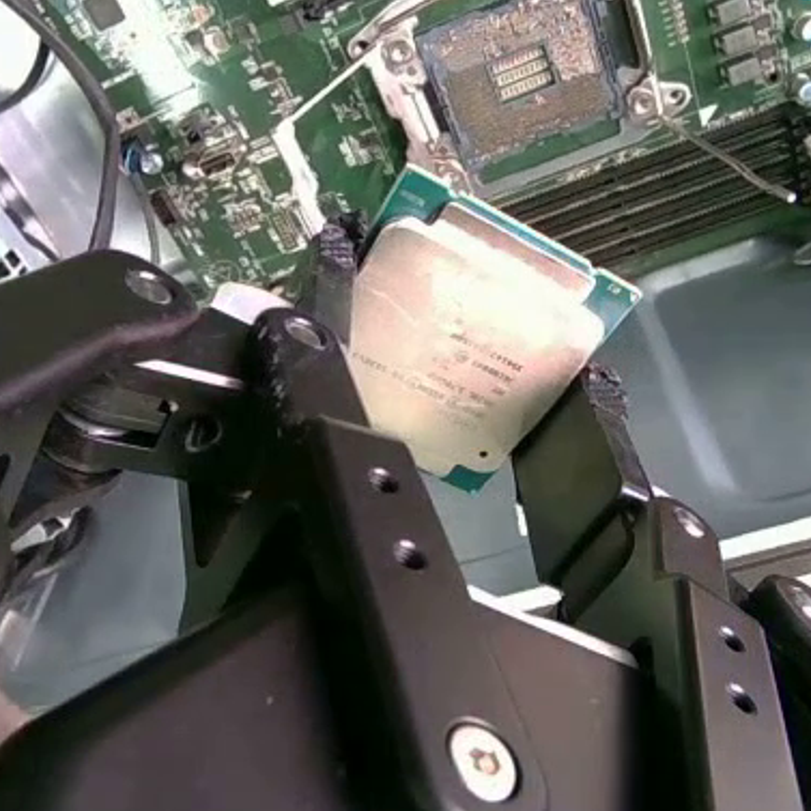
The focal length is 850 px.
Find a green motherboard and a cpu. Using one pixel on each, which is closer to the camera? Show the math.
Green motherboard: at (207, 74), depth ≈ 29.2 cm
Cpu: at (463, 340), depth ≈ 14.5 cm
Compare the depths: 14.5 < 29.2
Closer: cpu
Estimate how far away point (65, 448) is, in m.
0.102
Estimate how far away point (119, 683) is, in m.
0.064
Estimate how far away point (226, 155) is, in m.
0.305
